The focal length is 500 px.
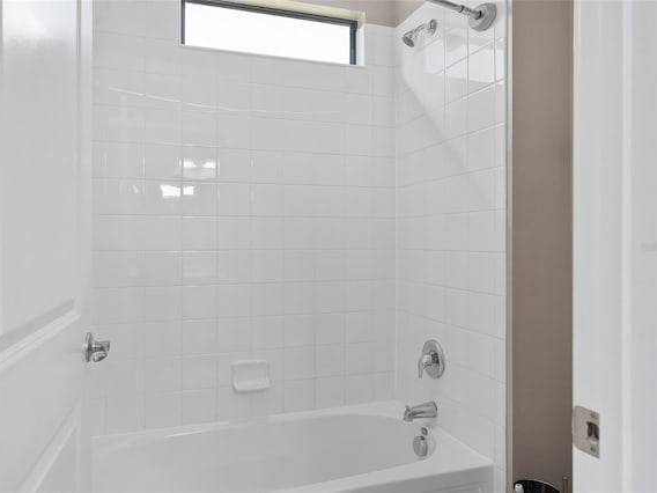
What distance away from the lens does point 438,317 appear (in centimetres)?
203

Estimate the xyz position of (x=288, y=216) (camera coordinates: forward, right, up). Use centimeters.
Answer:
(220, -18, 13)

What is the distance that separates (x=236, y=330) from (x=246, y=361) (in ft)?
0.47

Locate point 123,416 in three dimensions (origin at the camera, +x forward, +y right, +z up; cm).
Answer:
(198, -83, -69)

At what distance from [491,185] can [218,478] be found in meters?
1.57

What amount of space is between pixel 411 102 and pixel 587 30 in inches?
70.6

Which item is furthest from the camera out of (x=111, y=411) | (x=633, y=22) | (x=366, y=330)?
(x=366, y=330)

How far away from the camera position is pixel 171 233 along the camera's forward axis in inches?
80.1

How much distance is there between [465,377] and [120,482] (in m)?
1.36

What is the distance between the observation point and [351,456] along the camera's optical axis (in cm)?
220

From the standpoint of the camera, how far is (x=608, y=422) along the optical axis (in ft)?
1.57

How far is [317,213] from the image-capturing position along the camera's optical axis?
225cm

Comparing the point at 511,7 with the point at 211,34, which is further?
the point at 211,34

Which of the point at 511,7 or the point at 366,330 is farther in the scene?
the point at 366,330

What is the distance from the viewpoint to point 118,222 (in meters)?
1.96

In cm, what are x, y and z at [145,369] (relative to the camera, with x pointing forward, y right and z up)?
(201, -75, -51)

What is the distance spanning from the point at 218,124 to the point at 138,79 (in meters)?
0.36

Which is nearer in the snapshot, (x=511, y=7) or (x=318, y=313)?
(x=511, y=7)

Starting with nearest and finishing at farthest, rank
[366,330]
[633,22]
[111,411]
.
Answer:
[633,22] < [111,411] < [366,330]

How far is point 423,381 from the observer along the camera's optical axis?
213 centimetres

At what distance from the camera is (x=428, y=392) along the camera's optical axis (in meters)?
2.09

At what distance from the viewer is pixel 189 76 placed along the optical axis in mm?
2054

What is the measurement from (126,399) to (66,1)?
1594 mm
